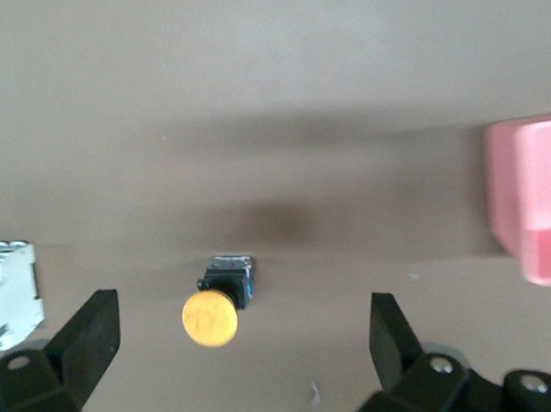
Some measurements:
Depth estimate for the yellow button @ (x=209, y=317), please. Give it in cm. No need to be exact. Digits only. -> 28
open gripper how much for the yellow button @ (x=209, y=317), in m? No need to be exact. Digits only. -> 0.04
